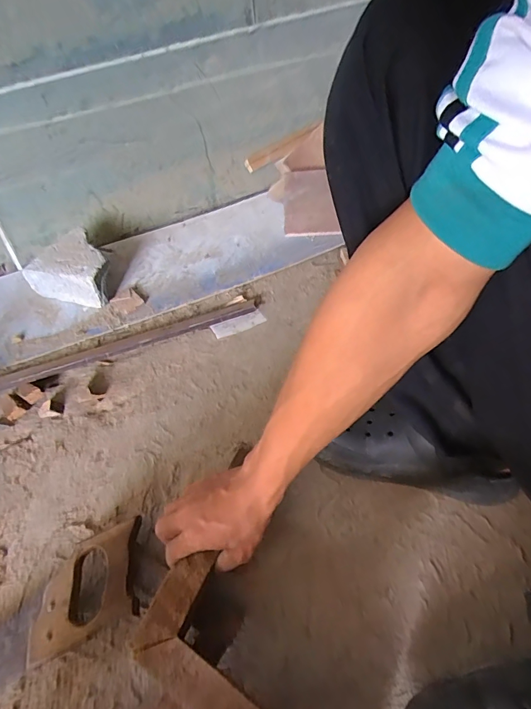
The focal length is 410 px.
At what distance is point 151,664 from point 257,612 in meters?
0.119

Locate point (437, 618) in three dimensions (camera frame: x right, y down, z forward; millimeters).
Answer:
(187, 287, 444)

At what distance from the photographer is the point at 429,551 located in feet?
1.591

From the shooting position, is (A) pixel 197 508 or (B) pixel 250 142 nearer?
(A) pixel 197 508

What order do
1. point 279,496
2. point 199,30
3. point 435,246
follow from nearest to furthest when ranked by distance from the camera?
1. point 435,246
2. point 279,496
3. point 199,30

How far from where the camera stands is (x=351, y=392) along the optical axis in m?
0.294

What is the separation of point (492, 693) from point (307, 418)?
29.7 cm

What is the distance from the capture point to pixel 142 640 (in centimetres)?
40.1

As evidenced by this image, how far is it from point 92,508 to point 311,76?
94.3 cm

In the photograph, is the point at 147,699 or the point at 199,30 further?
the point at 199,30

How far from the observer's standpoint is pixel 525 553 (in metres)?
0.480

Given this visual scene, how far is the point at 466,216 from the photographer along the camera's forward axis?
214 millimetres

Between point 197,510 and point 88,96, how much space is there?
2.500 ft

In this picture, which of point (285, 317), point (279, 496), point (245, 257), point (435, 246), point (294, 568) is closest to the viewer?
point (435, 246)

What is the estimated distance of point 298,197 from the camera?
80.0cm

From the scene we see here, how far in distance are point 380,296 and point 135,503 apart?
1.439ft

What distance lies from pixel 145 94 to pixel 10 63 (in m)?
0.221

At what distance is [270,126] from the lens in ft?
2.851

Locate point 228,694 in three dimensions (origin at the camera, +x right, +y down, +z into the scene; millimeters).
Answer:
(-33, 306, 368)

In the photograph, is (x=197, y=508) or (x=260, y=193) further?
(x=260, y=193)

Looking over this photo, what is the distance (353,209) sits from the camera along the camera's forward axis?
1.033 ft

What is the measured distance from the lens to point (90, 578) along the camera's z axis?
0.478 metres

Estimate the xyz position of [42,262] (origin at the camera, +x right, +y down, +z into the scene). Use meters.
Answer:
(-0.368, -0.152, 0.674)
